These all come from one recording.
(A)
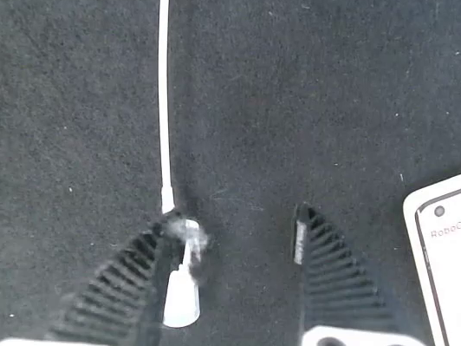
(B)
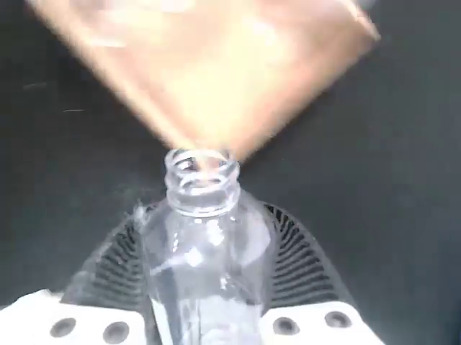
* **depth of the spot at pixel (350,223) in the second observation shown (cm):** 29.3
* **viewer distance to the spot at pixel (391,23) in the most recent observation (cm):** 30.3
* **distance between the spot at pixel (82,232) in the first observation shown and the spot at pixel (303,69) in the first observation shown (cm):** 11.7
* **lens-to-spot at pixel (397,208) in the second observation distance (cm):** 30.7
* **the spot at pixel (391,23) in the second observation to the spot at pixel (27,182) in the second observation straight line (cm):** 33.3
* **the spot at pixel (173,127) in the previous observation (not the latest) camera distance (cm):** 16.5
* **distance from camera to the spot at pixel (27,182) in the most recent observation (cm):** 22.6
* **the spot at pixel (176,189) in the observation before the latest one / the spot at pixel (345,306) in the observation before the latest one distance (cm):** 9.4
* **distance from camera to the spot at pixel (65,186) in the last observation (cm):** 23.2
